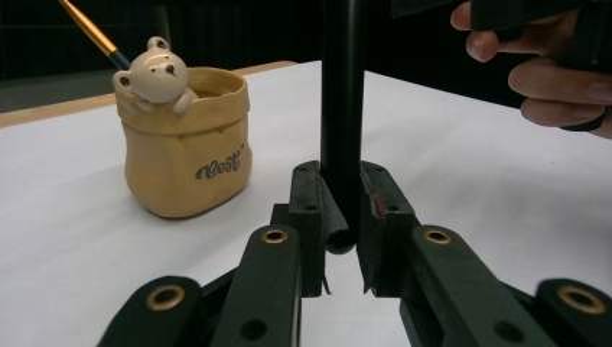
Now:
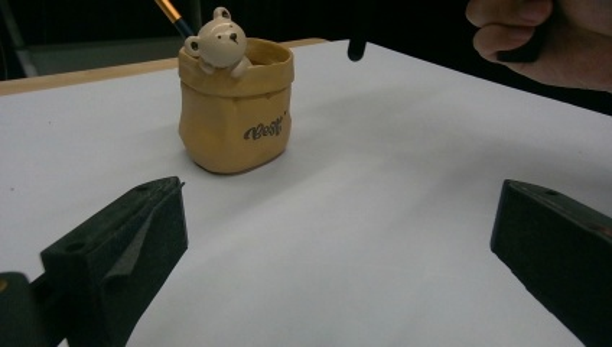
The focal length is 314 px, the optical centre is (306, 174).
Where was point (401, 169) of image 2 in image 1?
hidden
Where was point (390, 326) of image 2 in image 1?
out of view
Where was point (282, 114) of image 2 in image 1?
[239, 148]
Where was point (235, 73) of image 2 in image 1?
[178, 108]
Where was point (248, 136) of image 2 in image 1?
[201, 175]
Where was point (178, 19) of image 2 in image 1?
[113, 51]
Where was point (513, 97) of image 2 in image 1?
[482, 110]
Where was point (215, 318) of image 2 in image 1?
out of view
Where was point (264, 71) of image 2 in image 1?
[212, 103]
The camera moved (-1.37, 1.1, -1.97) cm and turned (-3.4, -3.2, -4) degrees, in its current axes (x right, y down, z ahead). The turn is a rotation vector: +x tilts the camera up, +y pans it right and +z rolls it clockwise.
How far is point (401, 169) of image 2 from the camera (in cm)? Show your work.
Match in image 1: hidden, so can't triangulate
Depth by eye ≈ 25.9 cm
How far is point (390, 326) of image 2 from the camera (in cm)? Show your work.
Match in image 1: out of view, so can't triangulate
Depth by eye ≈ 14.8 cm
